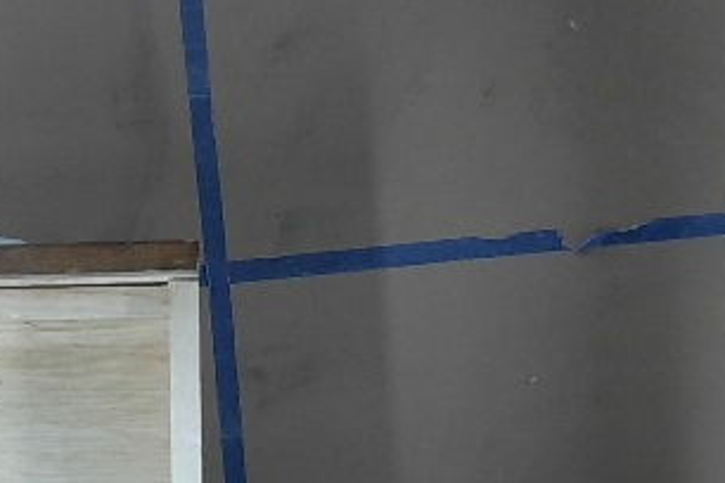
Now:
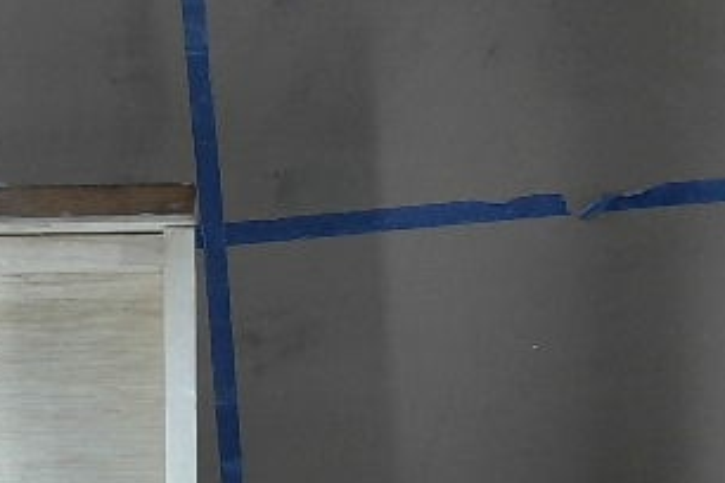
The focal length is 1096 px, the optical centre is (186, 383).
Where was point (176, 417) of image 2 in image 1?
[182, 462]
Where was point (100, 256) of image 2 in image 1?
[107, 307]
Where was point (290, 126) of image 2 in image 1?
[291, 166]
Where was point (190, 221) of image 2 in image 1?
[194, 272]
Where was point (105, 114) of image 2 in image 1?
[110, 157]
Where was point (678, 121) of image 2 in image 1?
[672, 158]
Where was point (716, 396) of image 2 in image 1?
[713, 426]
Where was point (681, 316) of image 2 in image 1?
[677, 347]
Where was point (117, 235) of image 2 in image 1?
[123, 288]
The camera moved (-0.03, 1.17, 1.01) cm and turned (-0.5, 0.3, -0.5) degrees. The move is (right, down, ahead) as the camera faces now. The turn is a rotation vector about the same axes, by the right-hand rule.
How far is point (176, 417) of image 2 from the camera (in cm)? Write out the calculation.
In image 1: (182, 462)
Lens distortion: small
Corrected for the turn = (182, 462) rotated by (0.5, -0.3, 0.5) degrees = (176, 452)
Disparity in y = 452 - 417 = 35 px
Pixels from centre = 452 - 383 = 69 px
Depth = (focal length * move down - pixels from centre * move ahead) / disparity = (1096 * 1.17 - 69 * 1.01) / 35 = (1282.32 - 69.69) / 35 = 1212.63 / 35 = 34.6 cm
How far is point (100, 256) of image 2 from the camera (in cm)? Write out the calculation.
In image 1: (107, 307)
Lens distortion: small
Corrected for the turn = (107, 307) rotated by (0.5, -0.3, 0.5) degrees = (102, 297)
Disparity in y = 297 - 256 = 41 px
Pixels from centre = 297 - 383 = -86 px
Depth = (focal length * move down - pixels from centre * move ahead) / disparity = (1096 * 1.17 - (-86) * 1.01) / 41 = (1282.32 - (-86.86)) / 41 = 1369.18 / 41 = 33.4 cm
